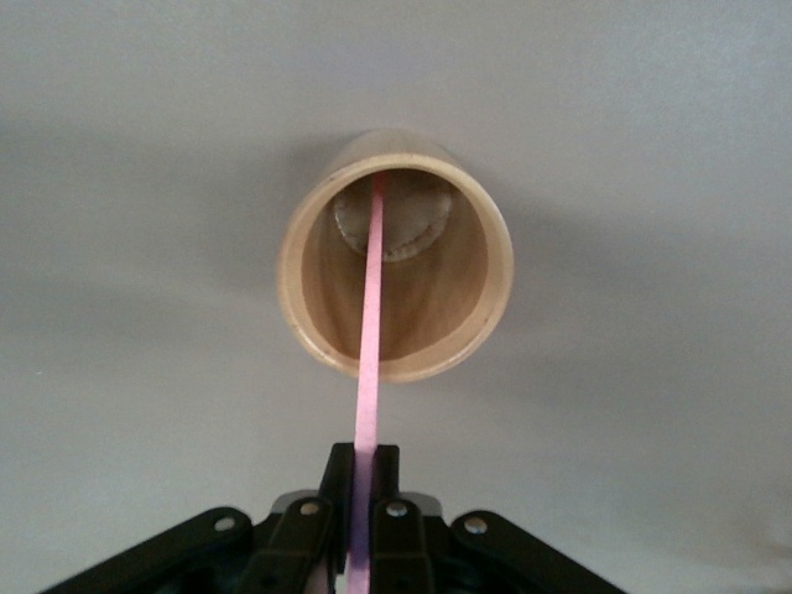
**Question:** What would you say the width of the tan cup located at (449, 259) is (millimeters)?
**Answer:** 76mm

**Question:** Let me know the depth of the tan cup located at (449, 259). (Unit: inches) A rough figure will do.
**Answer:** 9in

